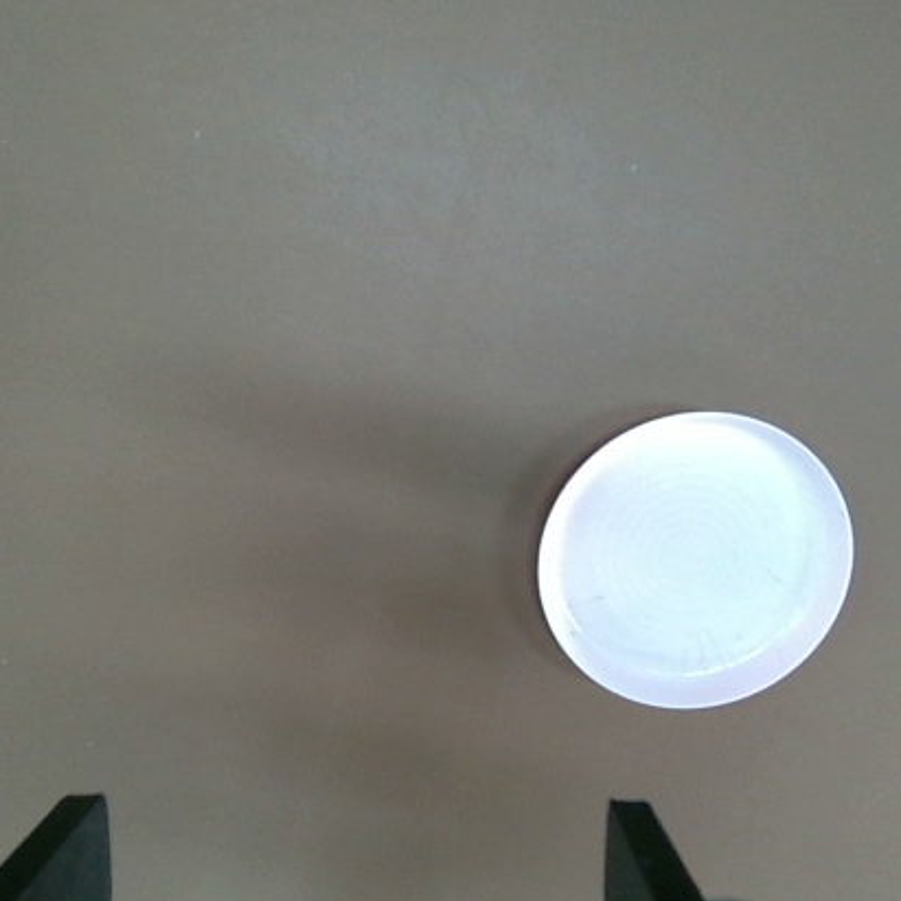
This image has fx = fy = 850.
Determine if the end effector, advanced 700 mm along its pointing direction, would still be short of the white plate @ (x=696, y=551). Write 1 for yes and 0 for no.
0

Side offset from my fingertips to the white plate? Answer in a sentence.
The sideways correction needed to align the end effector with the white plate is 182 mm to the right.

